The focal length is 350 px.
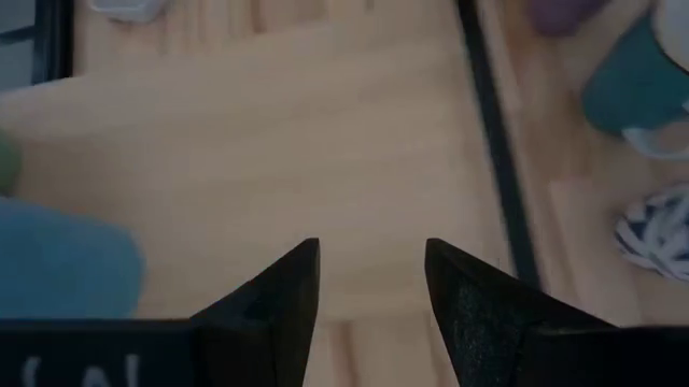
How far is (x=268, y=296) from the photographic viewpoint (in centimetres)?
6.8

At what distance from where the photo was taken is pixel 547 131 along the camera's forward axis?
0.343 meters

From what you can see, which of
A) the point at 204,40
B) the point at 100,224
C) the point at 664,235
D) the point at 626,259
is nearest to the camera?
the point at 100,224

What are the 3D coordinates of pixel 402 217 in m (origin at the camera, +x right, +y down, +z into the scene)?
(0.032, 0.012, 0.204)

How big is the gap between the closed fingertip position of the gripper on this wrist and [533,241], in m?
0.095

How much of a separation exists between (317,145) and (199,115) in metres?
0.086

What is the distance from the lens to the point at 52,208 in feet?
0.786

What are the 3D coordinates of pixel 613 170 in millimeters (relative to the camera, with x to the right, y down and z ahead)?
(253, -25, 327)

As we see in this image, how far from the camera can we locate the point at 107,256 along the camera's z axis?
0.193 m

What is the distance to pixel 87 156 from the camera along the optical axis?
0.243 m

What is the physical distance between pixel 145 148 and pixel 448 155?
20.1 centimetres

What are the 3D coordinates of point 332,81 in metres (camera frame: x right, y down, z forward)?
(-0.010, -0.076, 0.227)

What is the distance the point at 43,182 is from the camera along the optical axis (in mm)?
245

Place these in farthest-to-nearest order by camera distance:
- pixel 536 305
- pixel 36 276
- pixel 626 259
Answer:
pixel 626 259 > pixel 36 276 > pixel 536 305

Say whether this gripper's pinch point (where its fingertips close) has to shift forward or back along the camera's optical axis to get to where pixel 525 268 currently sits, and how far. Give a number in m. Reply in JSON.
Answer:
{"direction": "forward", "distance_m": 0.051}

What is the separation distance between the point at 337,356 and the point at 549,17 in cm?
36.6

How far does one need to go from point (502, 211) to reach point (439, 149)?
2.22 inches

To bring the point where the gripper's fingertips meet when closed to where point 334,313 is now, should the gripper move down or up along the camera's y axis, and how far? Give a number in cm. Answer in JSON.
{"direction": "down", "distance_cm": 4.7}

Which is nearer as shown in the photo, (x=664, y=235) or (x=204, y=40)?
(x=664, y=235)

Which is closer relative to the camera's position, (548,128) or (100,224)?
(100,224)

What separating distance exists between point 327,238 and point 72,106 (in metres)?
0.216

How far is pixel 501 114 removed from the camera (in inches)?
6.89

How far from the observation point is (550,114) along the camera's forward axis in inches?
13.59

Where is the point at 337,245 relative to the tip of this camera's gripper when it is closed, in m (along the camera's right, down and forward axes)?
(-0.016, 0.010, 0.097)

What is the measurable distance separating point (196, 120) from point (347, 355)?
0.188m

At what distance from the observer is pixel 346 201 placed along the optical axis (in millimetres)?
211
